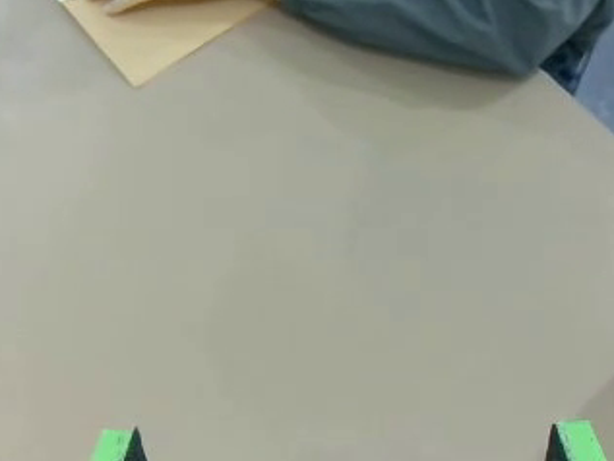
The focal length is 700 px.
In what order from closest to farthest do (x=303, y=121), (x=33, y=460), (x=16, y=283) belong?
1. (x=33, y=460)
2. (x=16, y=283)
3. (x=303, y=121)

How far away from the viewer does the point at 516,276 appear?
1.674ft

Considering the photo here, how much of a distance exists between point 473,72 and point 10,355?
446 millimetres

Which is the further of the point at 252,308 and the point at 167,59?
the point at 167,59

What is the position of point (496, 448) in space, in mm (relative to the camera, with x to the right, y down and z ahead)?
(129, 150, 456)

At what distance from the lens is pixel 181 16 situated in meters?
0.632

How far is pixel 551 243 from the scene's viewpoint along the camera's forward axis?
0.521 m

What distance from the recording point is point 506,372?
1.572 feet

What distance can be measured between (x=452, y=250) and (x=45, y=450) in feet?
1.099

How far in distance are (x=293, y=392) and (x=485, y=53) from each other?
1.008 feet

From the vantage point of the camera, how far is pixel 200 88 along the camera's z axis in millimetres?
596

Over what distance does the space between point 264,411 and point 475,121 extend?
0.291 m

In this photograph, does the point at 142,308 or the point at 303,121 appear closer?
the point at 142,308

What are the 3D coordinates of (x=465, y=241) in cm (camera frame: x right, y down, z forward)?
(12.0, 0.8, 52.4)

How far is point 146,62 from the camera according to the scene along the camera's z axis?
0.609m

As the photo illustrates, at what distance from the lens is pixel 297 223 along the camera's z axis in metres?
0.536

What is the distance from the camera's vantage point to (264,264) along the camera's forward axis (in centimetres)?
52.3

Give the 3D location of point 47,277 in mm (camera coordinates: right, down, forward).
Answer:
(-203, 36, 525)

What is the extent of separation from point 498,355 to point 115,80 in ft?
1.306

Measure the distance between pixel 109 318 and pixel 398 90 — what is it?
0.984 ft

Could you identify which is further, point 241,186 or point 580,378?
point 241,186

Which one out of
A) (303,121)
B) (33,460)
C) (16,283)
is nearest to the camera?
(33,460)

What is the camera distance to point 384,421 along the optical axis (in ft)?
1.540
